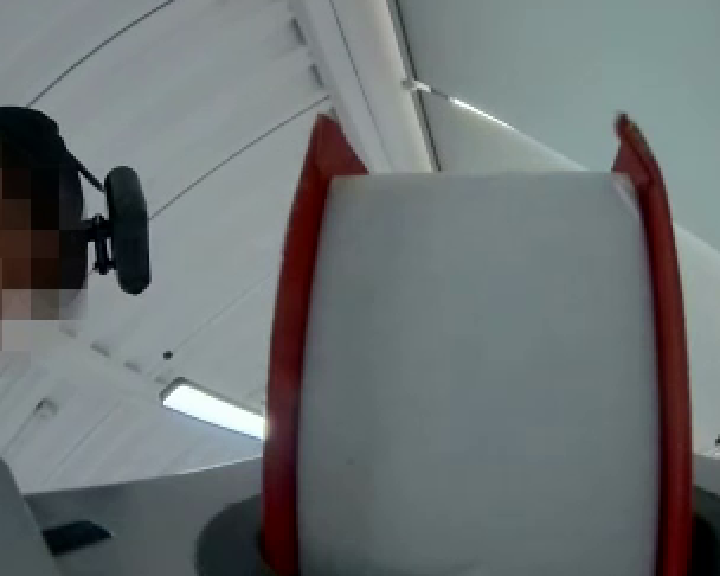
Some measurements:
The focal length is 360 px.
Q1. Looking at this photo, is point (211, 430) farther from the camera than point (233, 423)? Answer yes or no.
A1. Yes.

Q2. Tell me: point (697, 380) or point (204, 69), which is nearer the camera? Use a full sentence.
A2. Checking point (697, 380) against point (204, 69), the one with less depth is point (697, 380).

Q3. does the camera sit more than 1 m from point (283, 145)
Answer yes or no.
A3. Yes.

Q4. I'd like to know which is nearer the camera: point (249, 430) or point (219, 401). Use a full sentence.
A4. Comparing point (249, 430) and point (219, 401), the smaller distance from the camera belongs to point (219, 401).

